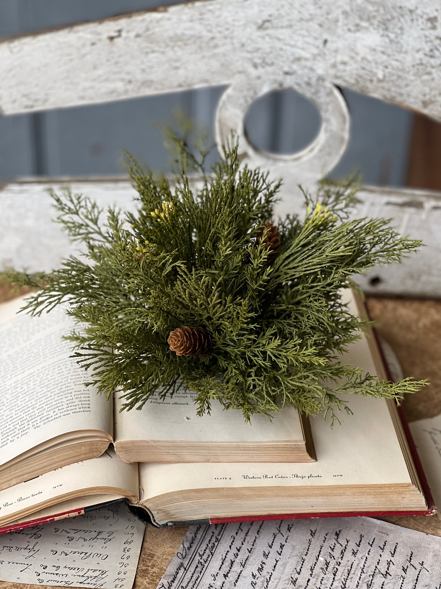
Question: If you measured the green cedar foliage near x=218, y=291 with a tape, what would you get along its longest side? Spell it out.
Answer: twenty-nine centimetres

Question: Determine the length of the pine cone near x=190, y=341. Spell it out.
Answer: three centimetres

